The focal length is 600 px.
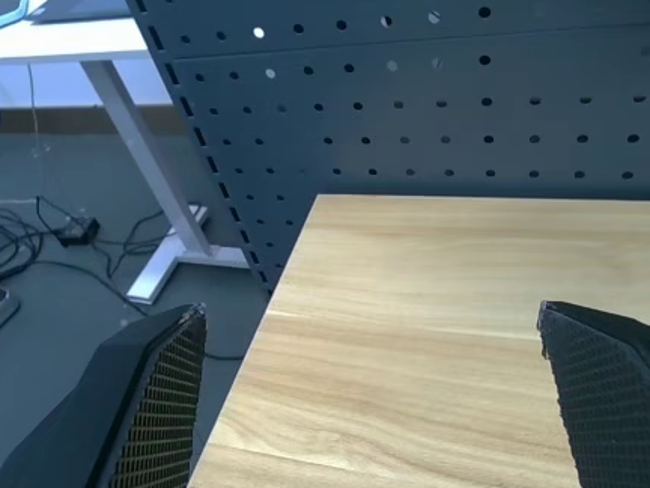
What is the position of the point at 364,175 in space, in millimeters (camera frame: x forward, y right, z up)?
(433, 29, 50)

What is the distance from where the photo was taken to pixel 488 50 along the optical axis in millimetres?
330

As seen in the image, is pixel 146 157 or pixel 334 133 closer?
pixel 334 133

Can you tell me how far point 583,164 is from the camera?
36.6cm

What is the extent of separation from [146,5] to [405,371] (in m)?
0.28

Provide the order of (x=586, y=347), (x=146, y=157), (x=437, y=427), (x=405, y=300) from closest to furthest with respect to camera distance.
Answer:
(x=586, y=347) → (x=437, y=427) → (x=405, y=300) → (x=146, y=157)

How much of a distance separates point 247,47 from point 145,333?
1.081 feet

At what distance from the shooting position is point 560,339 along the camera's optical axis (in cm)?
9.9

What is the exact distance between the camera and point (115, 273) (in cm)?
155.1

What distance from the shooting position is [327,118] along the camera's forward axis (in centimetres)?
40.4

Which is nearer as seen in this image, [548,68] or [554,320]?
[554,320]

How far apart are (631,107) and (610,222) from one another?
0.07 metres

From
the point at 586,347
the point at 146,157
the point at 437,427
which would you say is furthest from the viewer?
the point at 146,157

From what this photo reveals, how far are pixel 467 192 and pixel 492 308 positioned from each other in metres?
0.11

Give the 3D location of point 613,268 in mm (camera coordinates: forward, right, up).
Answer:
(329, 161, -14)

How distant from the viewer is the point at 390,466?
0.28m

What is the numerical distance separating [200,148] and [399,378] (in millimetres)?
252

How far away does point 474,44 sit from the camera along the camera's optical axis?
329mm

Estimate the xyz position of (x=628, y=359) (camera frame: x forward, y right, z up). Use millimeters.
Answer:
(76, 39, -15)

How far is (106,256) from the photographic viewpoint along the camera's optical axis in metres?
1.61

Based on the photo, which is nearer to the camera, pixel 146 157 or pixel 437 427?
pixel 437 427

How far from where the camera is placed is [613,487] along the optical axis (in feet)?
0.26

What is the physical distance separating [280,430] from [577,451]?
24.1 cm
